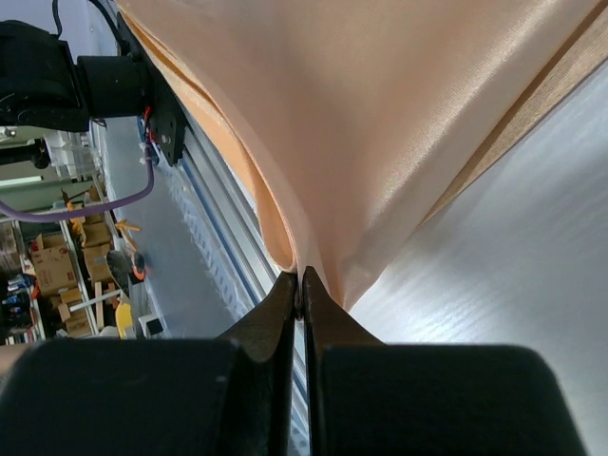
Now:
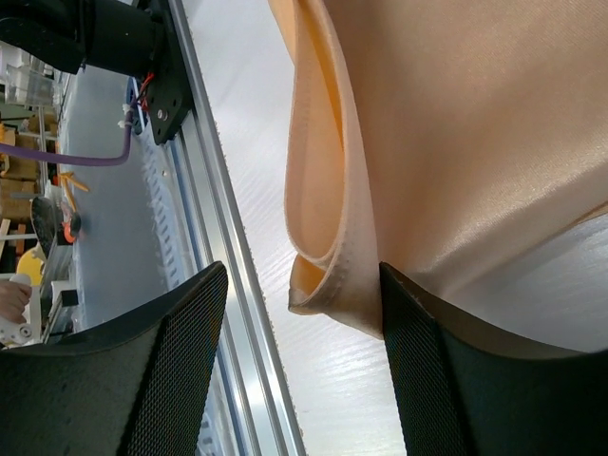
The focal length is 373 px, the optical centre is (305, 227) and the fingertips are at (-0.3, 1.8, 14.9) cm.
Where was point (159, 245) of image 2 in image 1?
[200, 252]
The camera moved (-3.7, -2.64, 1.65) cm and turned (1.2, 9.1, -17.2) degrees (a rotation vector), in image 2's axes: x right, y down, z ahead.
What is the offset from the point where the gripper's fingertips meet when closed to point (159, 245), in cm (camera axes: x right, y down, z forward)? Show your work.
In image 1: (200, 252)
Lens distortion: small
With the camera's turn undone = (200, 252) rotated by (-1.2, -9.1, 17.2) degrees = (129, 218)
Disparity in x = 129 − 159 = -30 px
Pixels from centre = 129 − 305 = -176 px
Depth = (focal length × move right − pixels from centre × move ahead) / disparity = (373 × (-3.7) − (-176) × 1.65) / (-30) = (-1380.1 − (-290.4)) / (-30) = -1089.7 / (-30) = 36.3 cm
Right of the camera = (x − centre x) × depth / focal length = (159 − 305) × 36.3 / 373 = -14.2 cm
Down from the camera = (y − centre y) × depth / focal length = (245 − 227) × 36.3 / 373 = 1.8 cm
From the fingertips = (right, down, depth) − fingertips = (-14.2, 1.8, 36.3) − (-0.3, 1.8, 14.9) = (-13.9, 0.0, 21.4) cm
Is that point where the fingertips would close? no
